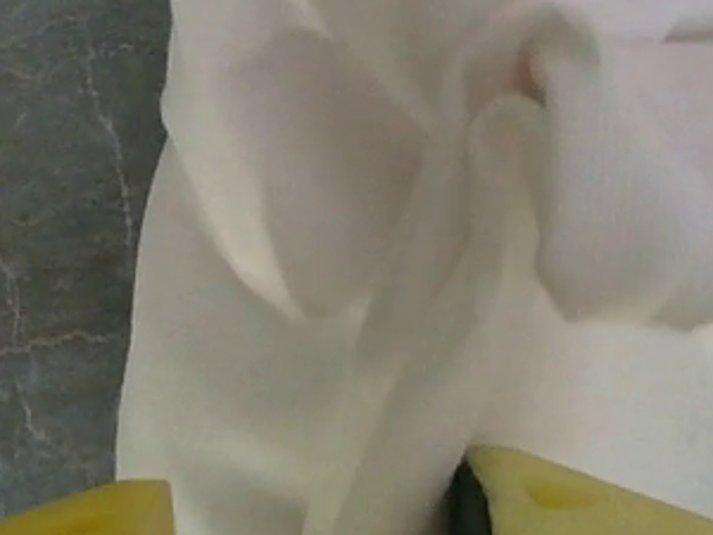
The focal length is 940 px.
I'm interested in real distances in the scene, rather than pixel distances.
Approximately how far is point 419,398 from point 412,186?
27 mm

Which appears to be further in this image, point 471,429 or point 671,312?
point 671,312

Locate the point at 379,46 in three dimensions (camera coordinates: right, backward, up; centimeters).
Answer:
(0.3, -11.0, 2.6)

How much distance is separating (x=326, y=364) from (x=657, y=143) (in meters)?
0.046

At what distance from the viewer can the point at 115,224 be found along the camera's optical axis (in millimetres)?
120

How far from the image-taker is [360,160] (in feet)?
0.371

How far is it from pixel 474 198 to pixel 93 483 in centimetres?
6.5

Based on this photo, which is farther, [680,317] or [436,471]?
[680,317]

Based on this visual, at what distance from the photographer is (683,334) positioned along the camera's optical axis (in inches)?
5.17

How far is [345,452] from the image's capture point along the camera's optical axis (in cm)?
10.9

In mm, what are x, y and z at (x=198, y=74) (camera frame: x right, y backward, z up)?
(-19, -109, 23)

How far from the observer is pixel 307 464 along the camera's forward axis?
0.379 ft

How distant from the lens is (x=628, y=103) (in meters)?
0.106

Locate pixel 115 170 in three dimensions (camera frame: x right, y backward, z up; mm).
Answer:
(-31, -118, 12)

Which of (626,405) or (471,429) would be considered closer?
(471,429)

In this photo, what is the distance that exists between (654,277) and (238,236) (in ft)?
0.161

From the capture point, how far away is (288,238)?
0.372 feet

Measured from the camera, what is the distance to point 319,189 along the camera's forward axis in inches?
4.45

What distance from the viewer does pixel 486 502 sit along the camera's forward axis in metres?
0.084

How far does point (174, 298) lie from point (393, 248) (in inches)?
1.15

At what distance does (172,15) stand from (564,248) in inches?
2.12
